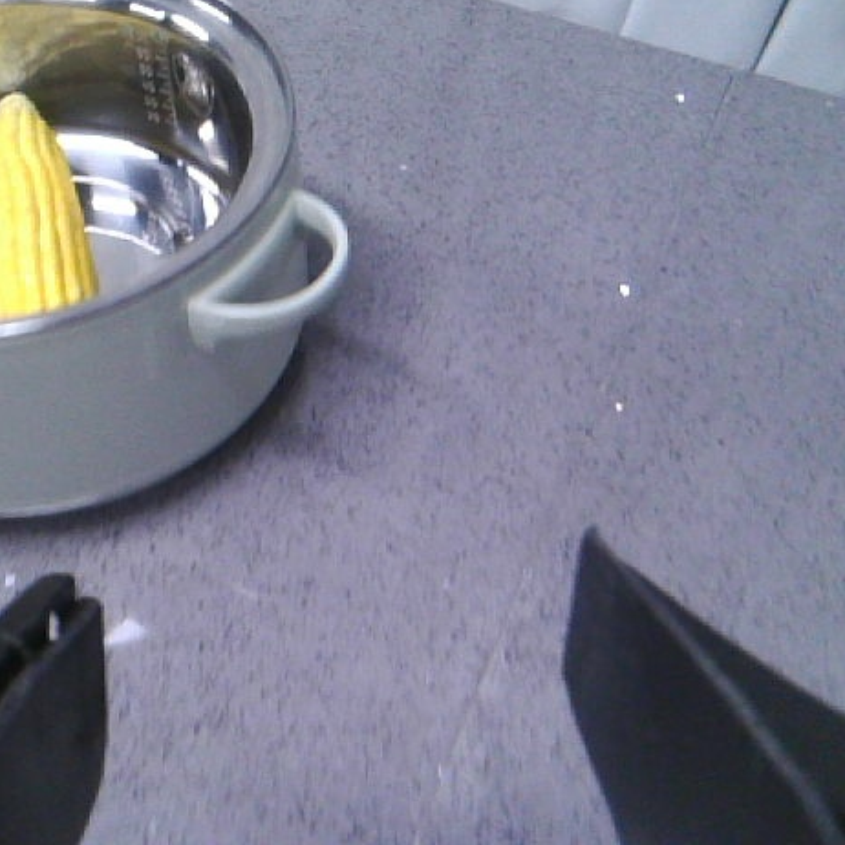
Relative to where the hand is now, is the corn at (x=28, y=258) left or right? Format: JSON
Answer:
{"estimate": "left"}
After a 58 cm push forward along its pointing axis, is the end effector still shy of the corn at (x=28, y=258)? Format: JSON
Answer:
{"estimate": false}
